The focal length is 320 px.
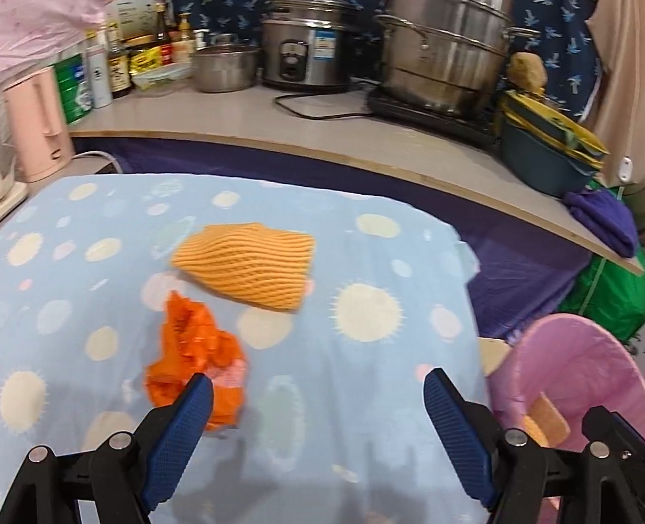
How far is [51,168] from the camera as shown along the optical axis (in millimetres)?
498

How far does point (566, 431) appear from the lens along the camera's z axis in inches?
11.43

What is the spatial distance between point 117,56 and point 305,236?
0.89 metres

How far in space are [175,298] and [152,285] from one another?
8.6 cm

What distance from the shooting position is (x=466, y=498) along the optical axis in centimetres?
17.6

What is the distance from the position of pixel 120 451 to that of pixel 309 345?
0.672 feet

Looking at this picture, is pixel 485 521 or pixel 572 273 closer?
pixel 485 521

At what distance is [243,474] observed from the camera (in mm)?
177

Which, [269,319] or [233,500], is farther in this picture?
[269,319]

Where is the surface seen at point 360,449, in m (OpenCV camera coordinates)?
(0.028, 0.133, 0.200)

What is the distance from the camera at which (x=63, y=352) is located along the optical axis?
0.699 ft

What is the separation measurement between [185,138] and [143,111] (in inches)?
9.30

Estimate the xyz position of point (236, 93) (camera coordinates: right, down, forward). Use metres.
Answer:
(-0.209, -0.420, 0.698)

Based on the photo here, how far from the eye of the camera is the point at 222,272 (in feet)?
0.88

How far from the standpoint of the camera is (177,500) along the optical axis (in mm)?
154

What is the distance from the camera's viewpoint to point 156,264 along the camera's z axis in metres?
0.30

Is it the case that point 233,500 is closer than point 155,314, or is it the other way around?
point 233,500

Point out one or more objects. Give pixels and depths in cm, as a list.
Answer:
- table (359,382): 24.0 cm
